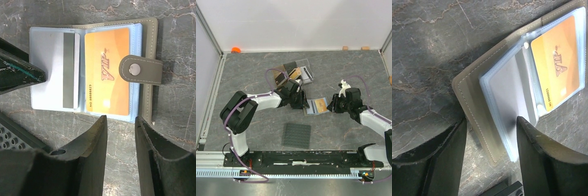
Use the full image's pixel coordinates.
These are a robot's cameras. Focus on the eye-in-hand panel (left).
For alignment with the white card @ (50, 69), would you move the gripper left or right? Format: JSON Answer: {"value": "left"}
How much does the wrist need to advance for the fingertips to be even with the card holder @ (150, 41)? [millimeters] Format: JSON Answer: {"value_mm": 69}
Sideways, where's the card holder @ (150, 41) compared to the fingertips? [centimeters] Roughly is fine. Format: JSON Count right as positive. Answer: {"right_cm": 3}
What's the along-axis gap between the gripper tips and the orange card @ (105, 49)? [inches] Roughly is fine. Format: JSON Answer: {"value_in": 3}
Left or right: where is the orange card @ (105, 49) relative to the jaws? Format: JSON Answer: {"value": "left"}
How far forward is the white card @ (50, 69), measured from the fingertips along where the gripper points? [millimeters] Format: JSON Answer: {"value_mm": 73}
